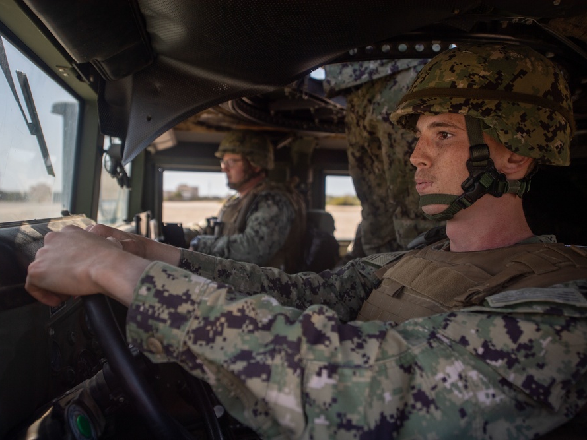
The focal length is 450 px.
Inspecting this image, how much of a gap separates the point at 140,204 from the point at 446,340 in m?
3.47

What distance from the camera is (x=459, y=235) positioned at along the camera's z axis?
1409 mm

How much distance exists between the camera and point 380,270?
153cm

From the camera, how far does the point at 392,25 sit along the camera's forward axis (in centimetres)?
132

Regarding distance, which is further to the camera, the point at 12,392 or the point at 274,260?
the point at 274,260

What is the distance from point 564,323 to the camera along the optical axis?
2.82 feet

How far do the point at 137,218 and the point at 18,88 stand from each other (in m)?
1.65

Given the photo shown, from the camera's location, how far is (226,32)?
1328 millimetres

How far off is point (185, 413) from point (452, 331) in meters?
1.02

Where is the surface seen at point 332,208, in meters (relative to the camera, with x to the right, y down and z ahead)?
(1.02, -0.29, 11.86)

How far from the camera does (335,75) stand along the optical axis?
8.28 ft

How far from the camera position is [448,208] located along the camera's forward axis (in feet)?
4.34

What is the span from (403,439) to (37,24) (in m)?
1.60

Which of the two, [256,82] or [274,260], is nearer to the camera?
[256,82]

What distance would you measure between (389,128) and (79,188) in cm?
166

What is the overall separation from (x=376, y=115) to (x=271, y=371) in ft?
6.49

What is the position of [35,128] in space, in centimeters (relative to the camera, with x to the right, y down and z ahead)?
(-99, -35, 175)

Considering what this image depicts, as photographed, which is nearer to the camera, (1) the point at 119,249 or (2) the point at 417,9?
(1) the point at 119,249

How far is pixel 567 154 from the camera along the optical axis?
1386mm

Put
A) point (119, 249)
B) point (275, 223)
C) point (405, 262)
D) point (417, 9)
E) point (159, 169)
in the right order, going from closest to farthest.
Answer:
1. point (119, 249)
2. point (417, 9)
3. point (405, 262)
4. point (275, 223)
5. point (159, 169)

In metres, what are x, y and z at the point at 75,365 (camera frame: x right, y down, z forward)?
(-0.63, 0.42, 1.30)

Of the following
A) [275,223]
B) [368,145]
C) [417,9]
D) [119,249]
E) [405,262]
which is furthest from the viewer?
[275,223]

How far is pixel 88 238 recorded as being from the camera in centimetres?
91
